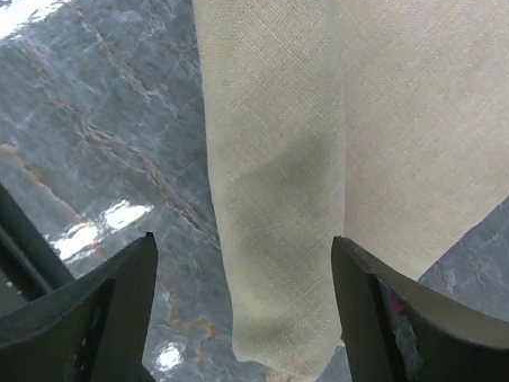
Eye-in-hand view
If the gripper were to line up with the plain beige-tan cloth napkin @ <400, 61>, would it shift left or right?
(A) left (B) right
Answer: (B) right
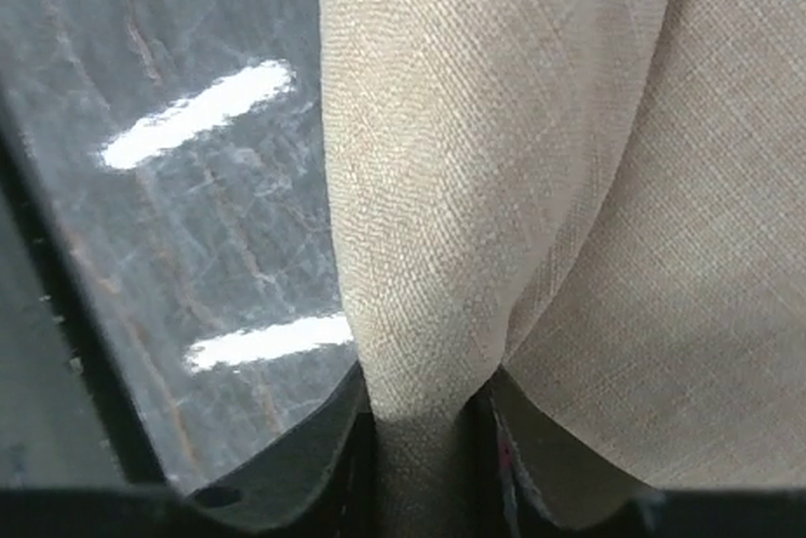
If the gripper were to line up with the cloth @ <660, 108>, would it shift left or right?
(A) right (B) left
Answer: (A) right
